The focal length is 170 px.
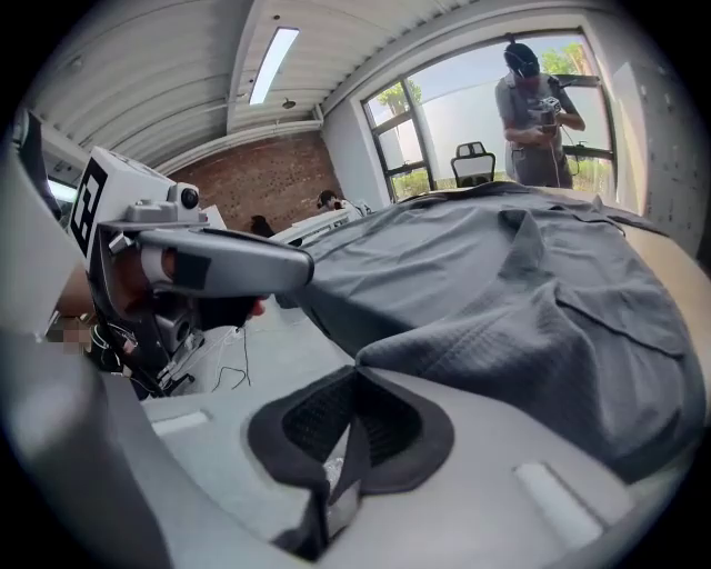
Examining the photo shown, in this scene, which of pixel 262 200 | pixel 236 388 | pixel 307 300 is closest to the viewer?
pixel 307 300

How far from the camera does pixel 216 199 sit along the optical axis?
214.2 cm

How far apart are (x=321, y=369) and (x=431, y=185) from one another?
2.918m

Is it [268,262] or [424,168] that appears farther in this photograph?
[424,168]

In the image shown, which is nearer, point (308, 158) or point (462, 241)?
point (462, 241)

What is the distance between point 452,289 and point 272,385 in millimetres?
1283

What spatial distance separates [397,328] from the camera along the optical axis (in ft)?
0.494

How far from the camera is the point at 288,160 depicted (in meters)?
2.697

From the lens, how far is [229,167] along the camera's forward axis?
6.939 ft

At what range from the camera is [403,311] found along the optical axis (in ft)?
0.494

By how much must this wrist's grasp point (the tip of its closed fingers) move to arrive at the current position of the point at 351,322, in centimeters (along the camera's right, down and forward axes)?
(0.0, -0.4, 10.6)

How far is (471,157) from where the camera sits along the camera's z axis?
138.2 centimetres

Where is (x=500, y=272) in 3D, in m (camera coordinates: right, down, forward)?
(0.148, -0.012, 0.142)

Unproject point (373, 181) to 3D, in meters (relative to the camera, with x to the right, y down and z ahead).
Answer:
(0.309, -1.928, 2.838)

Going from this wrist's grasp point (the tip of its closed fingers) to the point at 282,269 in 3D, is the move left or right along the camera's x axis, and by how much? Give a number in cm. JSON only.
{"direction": "left", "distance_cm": 3.6}

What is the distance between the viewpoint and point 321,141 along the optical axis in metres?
2.957

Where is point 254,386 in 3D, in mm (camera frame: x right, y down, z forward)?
(-751, 747, 1005)

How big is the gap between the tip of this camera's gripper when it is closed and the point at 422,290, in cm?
10.5

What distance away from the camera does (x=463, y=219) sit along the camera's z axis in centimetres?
27.9

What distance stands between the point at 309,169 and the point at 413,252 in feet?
12.373

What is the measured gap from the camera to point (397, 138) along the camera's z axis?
228.5 centimetres

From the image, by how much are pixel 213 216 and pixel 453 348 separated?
283.5 cm

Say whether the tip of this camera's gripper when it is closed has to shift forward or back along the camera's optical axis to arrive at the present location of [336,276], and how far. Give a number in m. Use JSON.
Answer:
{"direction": "forward", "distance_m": 0.148}

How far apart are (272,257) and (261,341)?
1696 mm

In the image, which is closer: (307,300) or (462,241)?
(462,241)

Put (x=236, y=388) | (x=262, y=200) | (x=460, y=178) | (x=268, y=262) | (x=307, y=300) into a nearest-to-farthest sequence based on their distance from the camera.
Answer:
1. (x=268, y=262)
2. (x=307, y=300)
3. (x=236, y=388)
4. (x=460, y=178)
5. (x=262, y=200)

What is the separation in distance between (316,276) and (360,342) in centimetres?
13.6
